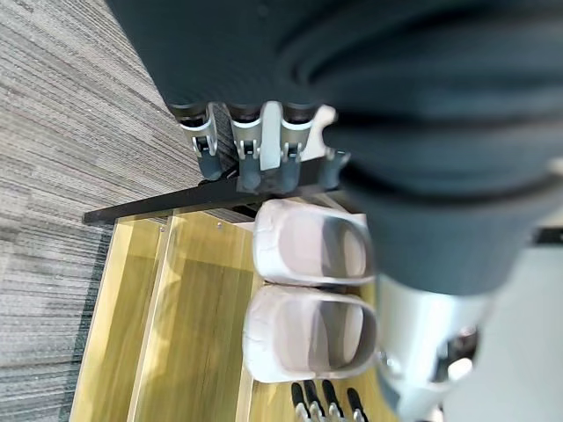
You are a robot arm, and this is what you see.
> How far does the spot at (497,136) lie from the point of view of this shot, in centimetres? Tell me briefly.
The spot at (497,136) sits 4.4 cm from the camera.
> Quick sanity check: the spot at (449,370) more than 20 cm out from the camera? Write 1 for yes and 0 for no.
0
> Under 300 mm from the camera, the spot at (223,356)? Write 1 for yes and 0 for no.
0
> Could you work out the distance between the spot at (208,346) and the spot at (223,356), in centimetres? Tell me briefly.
As the crow flies, the spot at (208,346) to the spot at (223,356) is 3.5 cm.
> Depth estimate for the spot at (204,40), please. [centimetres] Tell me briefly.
The distance between the lens and the spot at (204,40) is 5.7 cm.
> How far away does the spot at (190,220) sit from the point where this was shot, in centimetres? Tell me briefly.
The distance from the camera to the spot at (190,220) is 38.5 cm.
